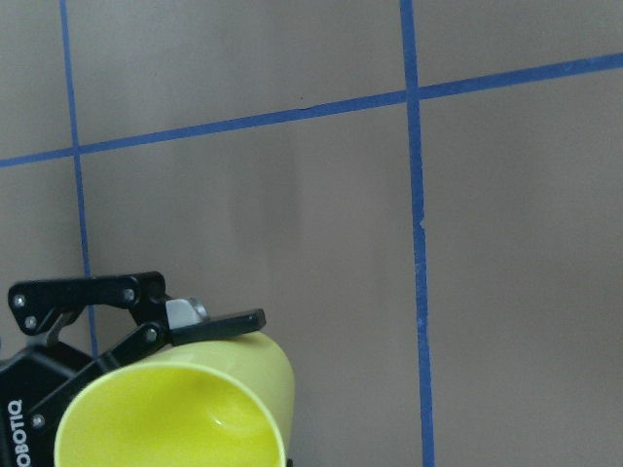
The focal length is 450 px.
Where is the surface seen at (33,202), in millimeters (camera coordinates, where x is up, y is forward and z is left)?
(36, 553, 343)

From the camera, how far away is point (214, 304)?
46.2 centimetres

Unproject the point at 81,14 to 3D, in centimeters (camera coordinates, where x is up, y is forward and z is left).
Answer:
(24.4, 50.0, 25.8)

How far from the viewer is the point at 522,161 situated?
1.089 feet

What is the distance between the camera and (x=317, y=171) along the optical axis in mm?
400

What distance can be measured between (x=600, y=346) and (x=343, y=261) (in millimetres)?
202

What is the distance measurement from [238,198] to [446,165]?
0.650 feet

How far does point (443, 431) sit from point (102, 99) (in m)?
0.478

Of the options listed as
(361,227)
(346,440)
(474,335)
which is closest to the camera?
(474,335)

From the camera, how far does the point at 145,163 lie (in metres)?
0.484

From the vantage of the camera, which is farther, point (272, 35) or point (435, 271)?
point (272, 35)

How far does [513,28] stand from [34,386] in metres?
0.373

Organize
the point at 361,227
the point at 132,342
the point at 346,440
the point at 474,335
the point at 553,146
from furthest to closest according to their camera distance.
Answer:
the point at 346,440
the point at 361,227
the point at 474,335
the point at 553,146
the point at 132,342

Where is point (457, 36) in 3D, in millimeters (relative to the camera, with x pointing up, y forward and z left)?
(150, 344, -112)

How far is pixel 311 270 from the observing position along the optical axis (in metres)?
0.411

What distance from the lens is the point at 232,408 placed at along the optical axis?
22.6 cm

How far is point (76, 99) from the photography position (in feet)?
1.687

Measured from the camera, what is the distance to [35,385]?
20.7 cm

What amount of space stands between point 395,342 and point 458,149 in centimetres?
16.8

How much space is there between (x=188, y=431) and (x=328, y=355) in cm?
21.0

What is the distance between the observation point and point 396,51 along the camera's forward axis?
1.189 ft

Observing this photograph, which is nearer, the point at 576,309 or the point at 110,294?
the point at 110,294

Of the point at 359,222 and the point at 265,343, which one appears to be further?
the point at 359,222
